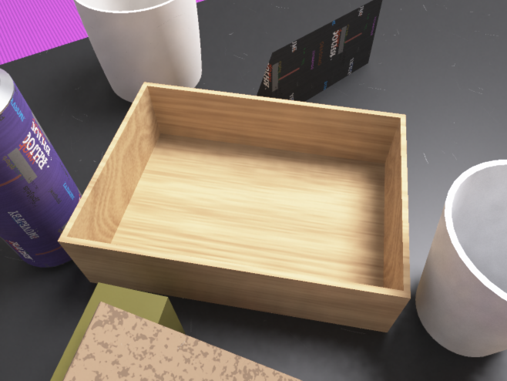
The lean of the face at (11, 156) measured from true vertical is 0 deg.
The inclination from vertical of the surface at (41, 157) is 0 deg.
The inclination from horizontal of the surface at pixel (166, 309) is 88 deg.
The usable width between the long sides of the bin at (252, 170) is 13.1 centimeters.
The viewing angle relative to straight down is 36 deg.
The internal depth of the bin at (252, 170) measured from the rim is 5.2 centimeters.
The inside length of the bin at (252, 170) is 18.9 centimeters.
